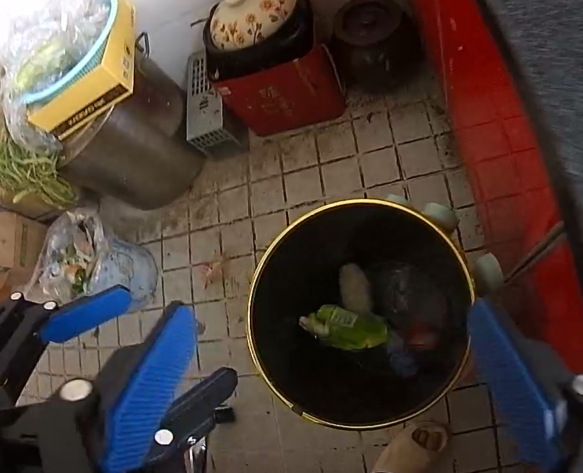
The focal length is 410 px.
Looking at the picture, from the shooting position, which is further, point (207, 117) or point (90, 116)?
point (207, 117)

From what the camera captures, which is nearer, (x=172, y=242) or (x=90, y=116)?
(x=90, y=116)

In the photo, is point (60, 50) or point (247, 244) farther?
point (247, 244)

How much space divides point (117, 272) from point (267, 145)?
19.95 inches

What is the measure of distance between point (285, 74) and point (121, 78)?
1.128ft

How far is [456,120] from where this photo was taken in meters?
0.675

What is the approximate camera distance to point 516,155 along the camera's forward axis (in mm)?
332

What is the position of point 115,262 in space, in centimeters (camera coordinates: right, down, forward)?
(-42.4, 6.9, 93.4)

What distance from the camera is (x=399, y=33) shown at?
810 mm

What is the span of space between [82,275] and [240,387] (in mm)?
463

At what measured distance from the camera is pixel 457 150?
883 millimetres

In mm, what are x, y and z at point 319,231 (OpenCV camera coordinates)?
(32, -5, 475)

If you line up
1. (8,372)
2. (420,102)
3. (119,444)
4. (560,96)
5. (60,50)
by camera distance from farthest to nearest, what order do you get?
1. (420,102)
2. (60,50)
3. (8,372)
4. (560,96)
5. (119,444)

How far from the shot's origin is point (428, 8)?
59.2cm

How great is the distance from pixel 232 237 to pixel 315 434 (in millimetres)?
521

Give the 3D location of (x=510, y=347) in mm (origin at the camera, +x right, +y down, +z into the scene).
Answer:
(51, 28, 86)

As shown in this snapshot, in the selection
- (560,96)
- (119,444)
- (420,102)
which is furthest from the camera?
(420,102)

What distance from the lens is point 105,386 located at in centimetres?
8.5

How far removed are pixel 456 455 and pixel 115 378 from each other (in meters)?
0.862

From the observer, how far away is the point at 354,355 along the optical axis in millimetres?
610

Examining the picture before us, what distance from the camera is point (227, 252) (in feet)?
3.412

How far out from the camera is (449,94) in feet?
2.224

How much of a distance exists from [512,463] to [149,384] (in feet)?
2.888
